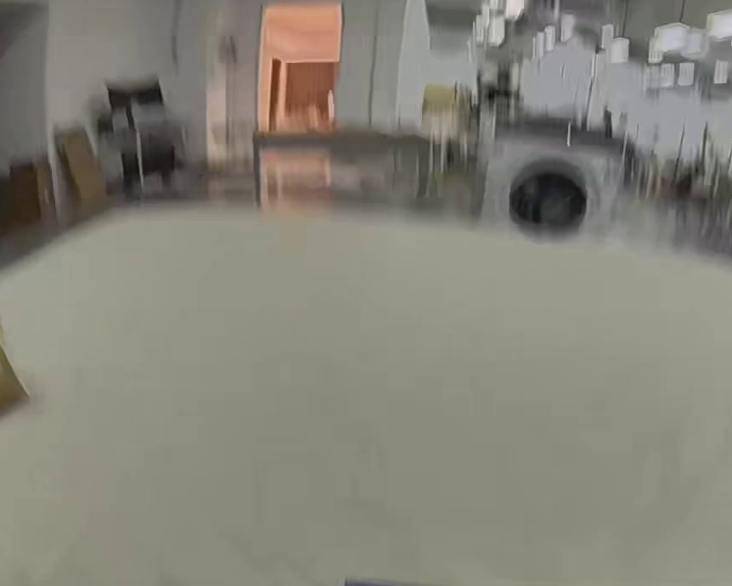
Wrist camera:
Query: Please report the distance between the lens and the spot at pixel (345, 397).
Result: Its depth is about 38.4 cm.
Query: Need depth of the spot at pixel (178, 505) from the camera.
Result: About 26.9 cm.
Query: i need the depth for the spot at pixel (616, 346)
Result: About 48.7 cm.
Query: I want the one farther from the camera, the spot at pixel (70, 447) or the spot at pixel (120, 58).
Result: Probably the spot at pixel (120, 58).
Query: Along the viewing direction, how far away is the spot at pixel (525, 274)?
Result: 69.9 cm, roughly.
